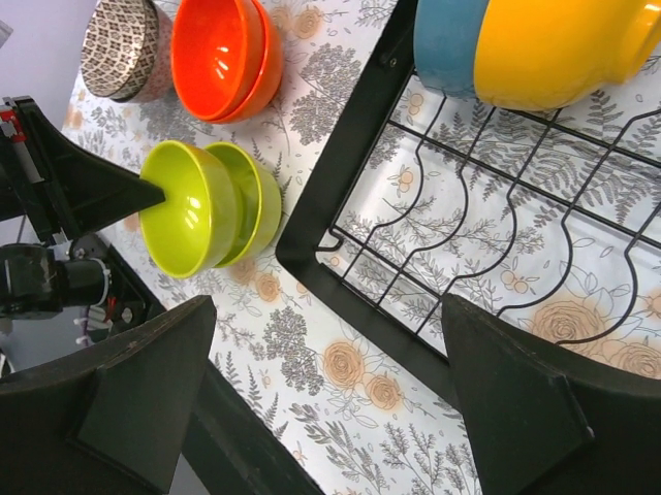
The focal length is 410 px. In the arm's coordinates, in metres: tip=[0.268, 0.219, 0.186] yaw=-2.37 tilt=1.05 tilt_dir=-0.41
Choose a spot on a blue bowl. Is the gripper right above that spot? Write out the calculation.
Blue bowl: at (448, 25)
Spot straight below the gripper: (462, 291)
Gap right in the image ≈ 0.029 m (measured parallel to the ground, though from here the point appears left of the landing spot)
Gap up in the image ≈ 0.128 m
Image right, in the arm's axes = (cos(yaw), sin(yaw)) = (cos(-2.37), sin(-2.37)) = (-0.717, -0.697)
Image up, in the arm's axes = (-sin(yaw), cos(yaw)) = (0.697, -0.717)
Move = gap right * image right + gap up * image up = 0.029 * (-0.717, -0.697) + 0.128 * (0.697, -0.717) = (0.068, -0.112) m
New position = tip + move = (0.268, 0.219) + (0.068, -0.112) = (0.336, 0.107) m
Length of the move = sqrt(0.068^2 + (-0.112)^2) = 0.131 m
Lined up (within 0.02 m)? 0.131 >= 0.02, so no
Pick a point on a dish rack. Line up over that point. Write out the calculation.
Dish rack: at (522, 213)
Spot straight below the gripper: (462, 291)
Gap right in the image ≈ 0.041 m
Gap up in the image ≈ 0.052 m
Image right, in the arm's axes = (cos(yaw), sin(yaw)) = (cos(-2.37), sin(-2.37)) = (-0.717, -0.697)
Image up, in the arm's axes = (-sin(yaw), cos(yaw)) = (0.697, -0.717)
Move = gap right * image right + gap up * image up = 0.041 * (-0.717, -0.697) + 0.052 * (0.697, -0.717) = (0.007, -0.066) m
New position = tip + move = (0.268, 0.219) + (0.007, -0.066) = (0.275, 0.153) m
Length of the move = sqrt(0.007^2 + (-0.066)^2) = 0.066 m
Lined up before moving (within 0.02 m)? 0.066 >= 0.02, so no
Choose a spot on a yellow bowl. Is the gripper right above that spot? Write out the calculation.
Yellow bowl: at (191, 229)
Spot straight below the gripper: (462, 291)
Gap right in the image ≈ -0.227 m
Gap up in the image ≈ 0.053 m
Image right, in the arm's axes = (cos(yaw), sin(yaw)) = (cos(-2.37), sin(-2.37)) = (-0.717, -0.697)
Image up, in the arm's axes = (-sin(yaw), cos(yaw)) = (0.697, -0.717)
Move = gap right * image right + gap up * image up = -0.227 * (-0.717, -0.697) + 0.053 * (0.697, -0.717) = (0.200, 0.120) m
New position = tip + move = (0.268, 0.219) + (0.200, 0.120) = (0.468, 0.339) m
Length of the move = sqrt(0.200^2 + 0.120^2) = 0.233 m
Lined up (within 0.02 m)? 0.233 >= 0.02, so no
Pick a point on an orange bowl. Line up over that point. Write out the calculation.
Orange bowl: at (219, 33)
Spot straight below the gripper: (462, 291)
Gap right in the image ≈ -0.198 m
Gap up in the image ≈ 0.233 m
Image right, in the arm's axes = (cos(yaw), sin(yaw)) = (cos(-2.37), sin(-2.37)) = (-0.717, -0.697)
Image up, in the arm's axes = (-sin(yaw), cos(yaw)) = (0.697, -0.717)
Move = gap right * image right + gap up * image up = -0.198 * (-0.717, -0.697) + 0.233 * (0.697, -0.717) = (0.304, -0.029) m
New position = tip + move = (0.268, 0.219) + (0.304, -0.029) = (0.572, 0.190) m
Length of the move = sqrt(0.304^2 + (-0.029)^2) = 0.305 m
Lined up before moving (within 0.02 m)? 0.305 >= 0.02, so no
